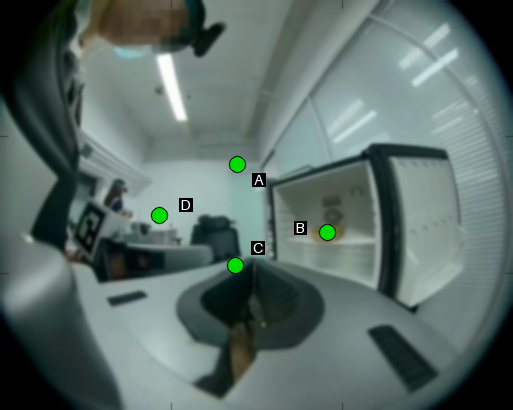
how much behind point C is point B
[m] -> Point B is farther by 0.29 m.
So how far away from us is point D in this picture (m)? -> About 2.19 m.
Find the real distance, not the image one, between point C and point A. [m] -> About 2.89 m.
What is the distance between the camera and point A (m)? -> Approximately 2.80 m.
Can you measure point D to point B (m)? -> I get 2.96 m.
